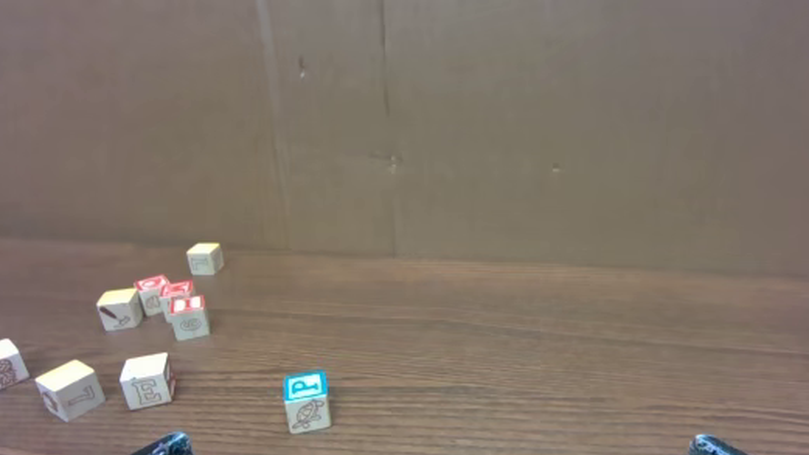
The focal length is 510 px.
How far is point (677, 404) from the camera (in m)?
0.387
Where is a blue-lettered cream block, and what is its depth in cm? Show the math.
Pixel: (305, 387)
Endpoints: (303, 373), (309, 430)
Apparent size = √((309 − 303)² + (430 − 373)²) = 57 px
True size ≈ 4.1 cm
Depth = focal length × true size / apparent size = 510 × 4.1 / 57 = 36.7 cm
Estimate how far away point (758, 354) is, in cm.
44.2
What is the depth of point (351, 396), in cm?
40.4
